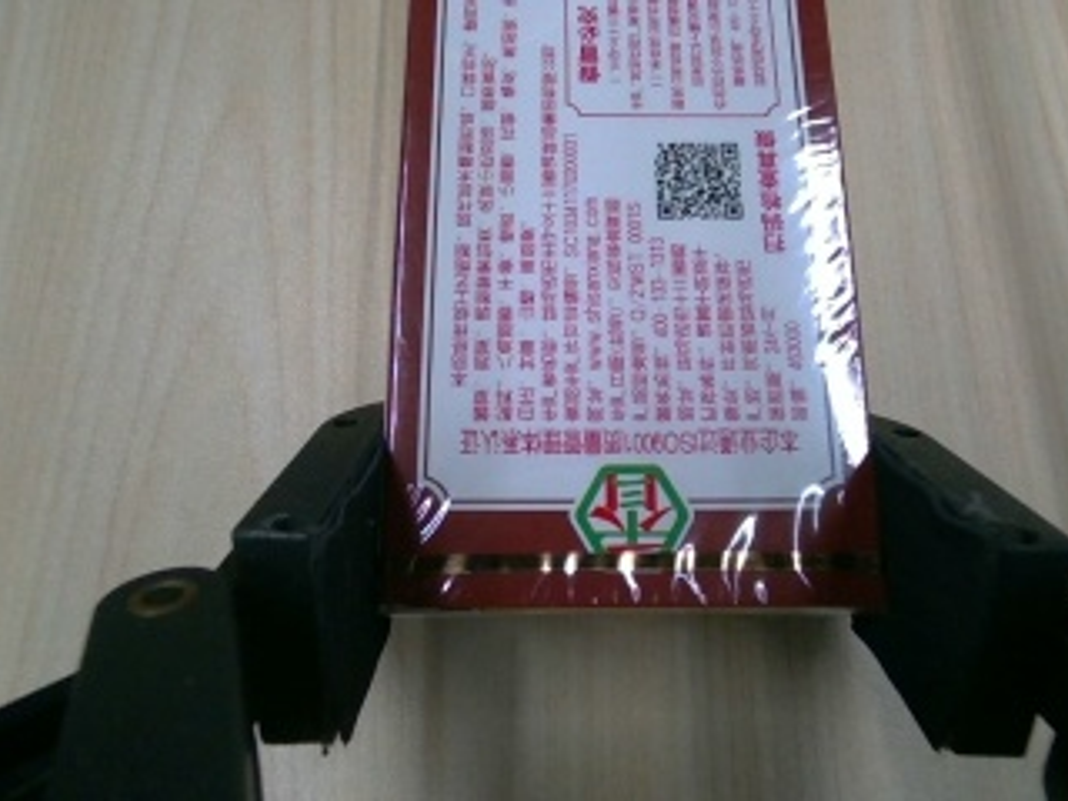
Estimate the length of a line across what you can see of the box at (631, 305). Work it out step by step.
Actual size ≈ 5.1 cm
Edge pixels: (395, 305), (856, 305)
Size in pixels = 856 - 395 = 461 px
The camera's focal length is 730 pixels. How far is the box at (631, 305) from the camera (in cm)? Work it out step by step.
Distance = focal length * actual size / size in pixels = 730 * 5.1 / 461 = 8.1 cm
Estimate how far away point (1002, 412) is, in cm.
11.0
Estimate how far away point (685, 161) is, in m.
0.084
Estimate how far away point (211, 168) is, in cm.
11.8
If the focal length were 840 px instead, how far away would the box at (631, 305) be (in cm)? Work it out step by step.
Distance = focal length * actual size / size in pixels = 840 * 5.1 / 461 = 9.3 cm
